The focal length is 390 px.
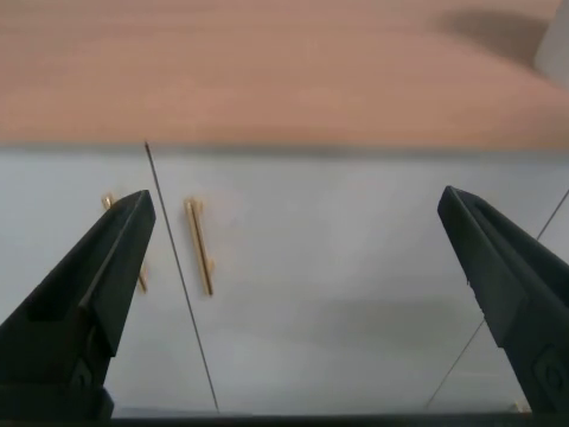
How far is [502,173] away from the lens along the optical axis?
366 mm

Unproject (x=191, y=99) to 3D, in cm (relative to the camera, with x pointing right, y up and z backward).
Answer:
(-9.0, 11.0, -36.7)

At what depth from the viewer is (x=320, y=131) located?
0.330 m

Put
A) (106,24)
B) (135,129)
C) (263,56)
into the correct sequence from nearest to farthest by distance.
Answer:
(135,129) < (263,56) < (106,24)

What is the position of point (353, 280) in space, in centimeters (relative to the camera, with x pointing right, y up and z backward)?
(8.7, -8.5, -49.0)

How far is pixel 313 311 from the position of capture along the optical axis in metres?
0.541

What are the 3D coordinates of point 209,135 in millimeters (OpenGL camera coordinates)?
(-66, 67, -330)

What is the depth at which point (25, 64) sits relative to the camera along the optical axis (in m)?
0.429

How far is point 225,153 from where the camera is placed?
0.354 m

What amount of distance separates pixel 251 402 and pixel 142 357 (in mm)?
274

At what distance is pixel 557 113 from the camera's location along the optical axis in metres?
0.369

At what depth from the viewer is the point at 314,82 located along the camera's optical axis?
1.322 feet

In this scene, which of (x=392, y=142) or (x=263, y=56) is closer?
(x=392, y=142)

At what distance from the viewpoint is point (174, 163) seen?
0.363 meters

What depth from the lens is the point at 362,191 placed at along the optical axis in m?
0.383

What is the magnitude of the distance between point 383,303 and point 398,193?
0.200 metres

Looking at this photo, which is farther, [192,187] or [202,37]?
[202,37]

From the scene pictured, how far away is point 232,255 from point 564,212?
1.187 ft

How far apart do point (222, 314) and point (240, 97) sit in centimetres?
32.1

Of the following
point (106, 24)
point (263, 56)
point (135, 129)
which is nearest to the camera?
point (135, 129)

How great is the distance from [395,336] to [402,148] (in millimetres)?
348

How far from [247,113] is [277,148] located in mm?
42
